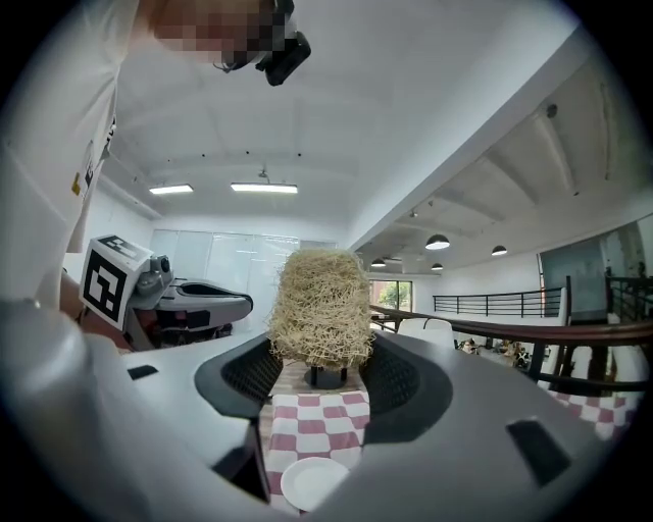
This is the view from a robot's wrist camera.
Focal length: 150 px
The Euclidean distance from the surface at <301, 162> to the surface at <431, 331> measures three hundred forty centimetres.
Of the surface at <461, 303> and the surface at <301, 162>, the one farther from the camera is the surface at <461, 303>.
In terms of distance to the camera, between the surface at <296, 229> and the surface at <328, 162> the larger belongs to the surface at <296, 229>.
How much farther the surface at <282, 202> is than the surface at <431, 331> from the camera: three hundred thirty-nine centimetres.
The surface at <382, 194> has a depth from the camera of one hundred ninety-five centimetres.
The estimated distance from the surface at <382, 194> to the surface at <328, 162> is one hundred fifty-six centimetres.
